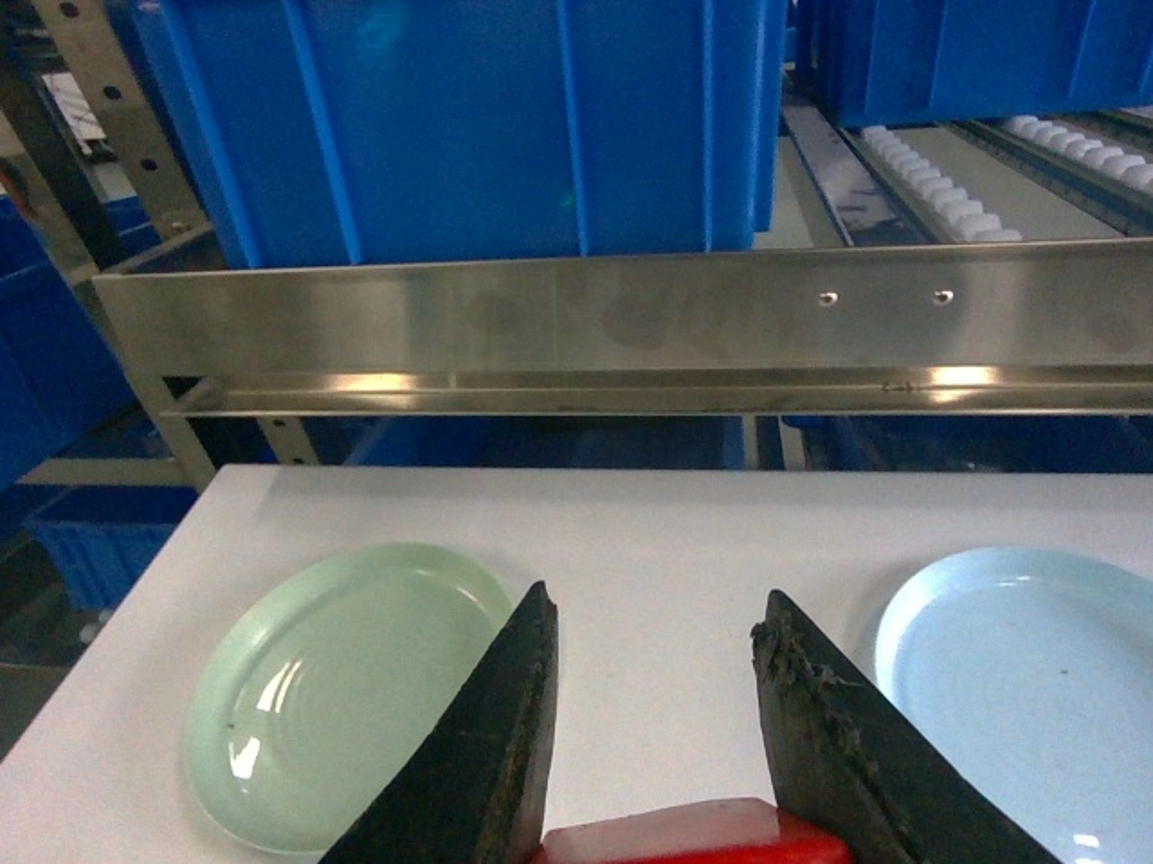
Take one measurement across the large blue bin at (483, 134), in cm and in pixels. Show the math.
True span ≈ 31.3 cm
Edge pixels: (179, 134), (761, 134)
Span in the image = 761 - 179 = 582 px
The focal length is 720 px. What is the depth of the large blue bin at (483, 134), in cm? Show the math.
Distance = focal length * true span / span in the image = 720 * 31.3 / 582 = 38.7 cm
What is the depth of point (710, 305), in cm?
38.7
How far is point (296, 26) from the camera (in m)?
0.353
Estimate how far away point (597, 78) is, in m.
0.341
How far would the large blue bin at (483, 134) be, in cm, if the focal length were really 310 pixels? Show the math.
Distance = focal length * true span / span in the image = 310 * 31.3 / 582 = 16.7 cm
